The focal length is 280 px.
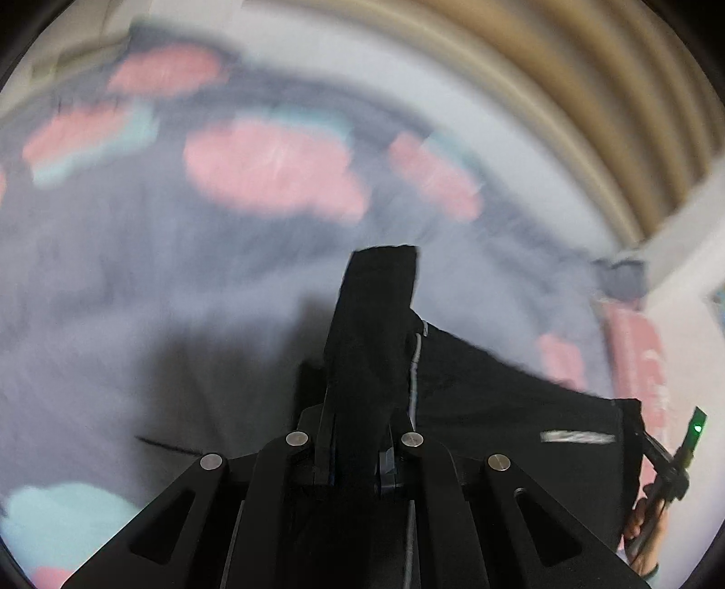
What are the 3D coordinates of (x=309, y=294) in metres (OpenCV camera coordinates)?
(-0.041, 0.000, 0.218)

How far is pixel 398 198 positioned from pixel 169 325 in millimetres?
310

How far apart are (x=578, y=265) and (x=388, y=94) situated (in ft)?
2.205

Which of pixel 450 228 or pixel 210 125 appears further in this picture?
pixel 450 228

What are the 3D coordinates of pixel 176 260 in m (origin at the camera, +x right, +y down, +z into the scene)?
(-0.136, -0.027, 0.173)

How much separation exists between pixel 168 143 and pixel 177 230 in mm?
148

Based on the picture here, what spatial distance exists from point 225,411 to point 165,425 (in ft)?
0.131

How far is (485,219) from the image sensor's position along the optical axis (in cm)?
49.0

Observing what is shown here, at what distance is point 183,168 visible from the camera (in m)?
0.215

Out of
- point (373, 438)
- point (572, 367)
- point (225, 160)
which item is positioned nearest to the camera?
point (373, 438)

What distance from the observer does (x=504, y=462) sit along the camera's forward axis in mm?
62

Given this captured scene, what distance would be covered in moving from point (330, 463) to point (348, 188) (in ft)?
0.990

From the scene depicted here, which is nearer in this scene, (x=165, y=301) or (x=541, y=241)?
(x=165, y=301)

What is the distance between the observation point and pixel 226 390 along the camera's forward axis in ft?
0.490

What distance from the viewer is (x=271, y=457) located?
0.215 ft

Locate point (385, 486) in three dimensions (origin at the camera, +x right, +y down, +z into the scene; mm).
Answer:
(7, 52, 64)

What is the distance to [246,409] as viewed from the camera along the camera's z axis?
0.149 m

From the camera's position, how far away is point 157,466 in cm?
10.2

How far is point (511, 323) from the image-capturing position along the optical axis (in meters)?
0.348

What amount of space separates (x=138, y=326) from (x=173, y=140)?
0.232 m

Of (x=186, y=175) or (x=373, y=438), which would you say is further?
(x=186, y=175)

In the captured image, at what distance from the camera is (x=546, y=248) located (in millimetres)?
577

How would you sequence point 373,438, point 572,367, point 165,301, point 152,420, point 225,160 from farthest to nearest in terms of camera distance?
point 572,367
point 225,160
point 165,301
point 152,420
point 373,438
